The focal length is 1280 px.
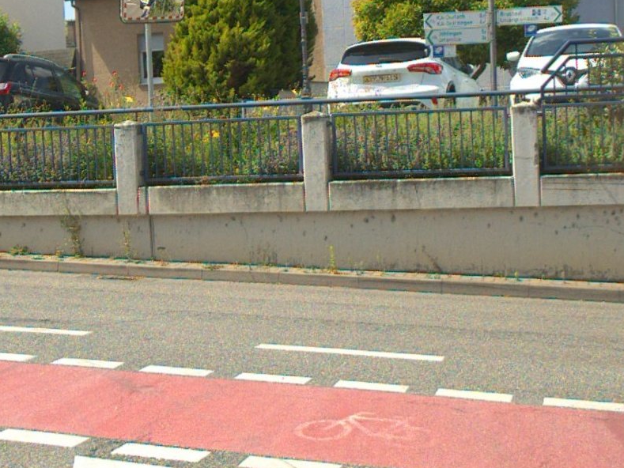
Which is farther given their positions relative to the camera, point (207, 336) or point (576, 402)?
point (207, 336)

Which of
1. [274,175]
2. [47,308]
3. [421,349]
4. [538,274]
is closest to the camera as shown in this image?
[421,349]

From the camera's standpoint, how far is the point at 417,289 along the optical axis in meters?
15.3

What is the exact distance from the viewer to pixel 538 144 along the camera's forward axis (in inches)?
612

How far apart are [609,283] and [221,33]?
18417 millimetres

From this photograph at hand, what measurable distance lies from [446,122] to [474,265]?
192 cm

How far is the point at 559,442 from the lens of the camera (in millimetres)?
7411

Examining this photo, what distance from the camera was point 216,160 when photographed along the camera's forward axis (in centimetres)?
1682

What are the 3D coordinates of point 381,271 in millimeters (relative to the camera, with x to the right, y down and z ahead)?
(829, 430, 15711)

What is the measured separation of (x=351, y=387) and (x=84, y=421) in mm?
1981

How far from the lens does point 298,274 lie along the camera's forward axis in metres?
15.9

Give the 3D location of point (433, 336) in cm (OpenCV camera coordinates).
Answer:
(103, 83, 1125)

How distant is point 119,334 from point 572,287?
6.52m

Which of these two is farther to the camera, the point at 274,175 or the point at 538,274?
the point at 274,175

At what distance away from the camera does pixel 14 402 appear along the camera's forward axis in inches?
301

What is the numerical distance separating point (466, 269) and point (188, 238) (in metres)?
3.59

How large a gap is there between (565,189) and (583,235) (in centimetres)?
57

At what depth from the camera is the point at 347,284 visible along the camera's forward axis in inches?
615

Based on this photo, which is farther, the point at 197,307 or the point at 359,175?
the point at 359,175

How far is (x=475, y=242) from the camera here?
15.9 meters

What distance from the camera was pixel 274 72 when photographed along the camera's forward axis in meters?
32.4

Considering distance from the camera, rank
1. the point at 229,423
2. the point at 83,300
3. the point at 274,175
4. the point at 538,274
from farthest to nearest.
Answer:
the point at 274,175
the point at 538,274
the point at 83,300
the point at 229,423

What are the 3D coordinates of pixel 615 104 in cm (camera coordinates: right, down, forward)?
(377, -155, 1639)
